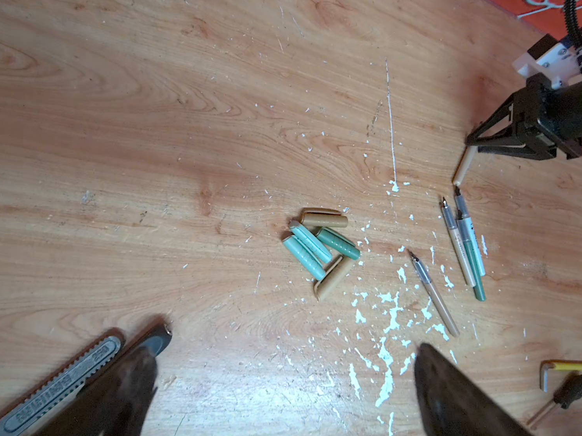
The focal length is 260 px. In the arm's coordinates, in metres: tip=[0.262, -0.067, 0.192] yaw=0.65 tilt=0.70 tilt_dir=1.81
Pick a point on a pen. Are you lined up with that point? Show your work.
Pen: at (420, 267)
Spot straight below the gripper: (218, 294)
Gap right in the image ≈ 0.255 m
Gap up in the image ≈ 0.020 m
Image right, in the arm's axes = (cos(yaw), sin(yaw)) = (cos(0.65), sin(0.65)) = (0.796, 0.605)
Image up, in the arm's axes = (-sin(yaw), cos(yaw)) = (-0.605, 0.796)
Move = gap right * image right + gap up * image up = 0.255 * (0.796, 0.605) + 0.020 * (-0.605, 0.796) = (0.191, 0.170) m
Goal = tip + move = (0.262, -0.067) + (0.191, 0.170) = (0.453, 0.103) m
Distance to move = sqrt(0.191^2 + 0.170^2) = 0.256 m
Lined up (within 0.02 m)? 0.256 >= 0.02, so no
